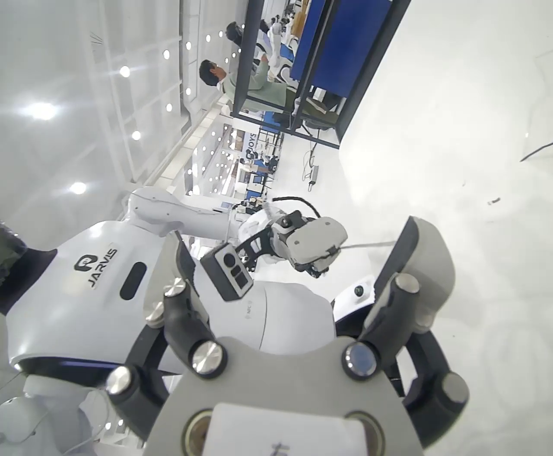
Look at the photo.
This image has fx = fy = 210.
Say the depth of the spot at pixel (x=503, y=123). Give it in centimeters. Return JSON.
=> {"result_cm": 20.3}
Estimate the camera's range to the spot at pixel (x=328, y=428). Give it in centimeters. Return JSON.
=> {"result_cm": 4.2}
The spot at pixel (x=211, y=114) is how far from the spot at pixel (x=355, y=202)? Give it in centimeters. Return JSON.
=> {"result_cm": 705.3}
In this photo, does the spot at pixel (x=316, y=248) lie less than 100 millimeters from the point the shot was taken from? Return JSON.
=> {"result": false}
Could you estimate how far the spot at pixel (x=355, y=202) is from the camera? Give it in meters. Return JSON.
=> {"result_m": 0.462}
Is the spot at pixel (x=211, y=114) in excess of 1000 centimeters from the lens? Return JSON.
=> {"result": false}
